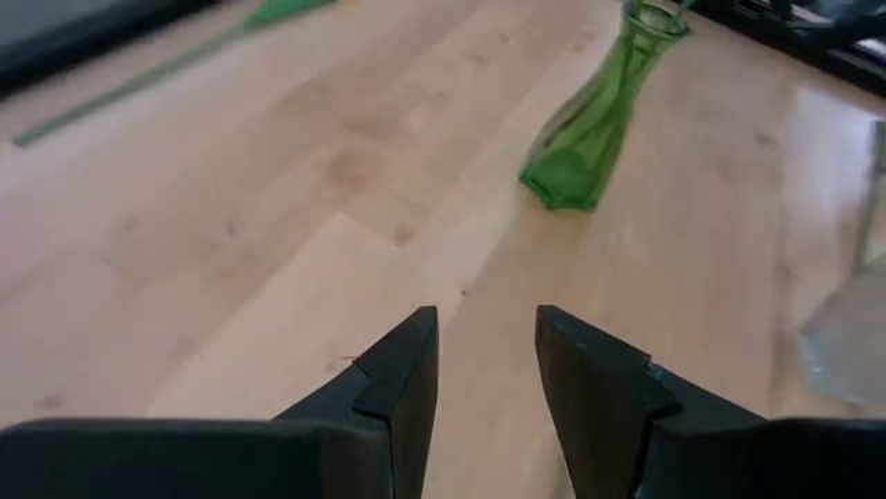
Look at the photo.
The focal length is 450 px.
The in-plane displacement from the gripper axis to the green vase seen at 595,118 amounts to 81 mm right and 40 mm up.
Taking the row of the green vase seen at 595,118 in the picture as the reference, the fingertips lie below it.
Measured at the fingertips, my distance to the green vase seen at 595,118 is 210 mm.
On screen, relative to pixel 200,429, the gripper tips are higher.
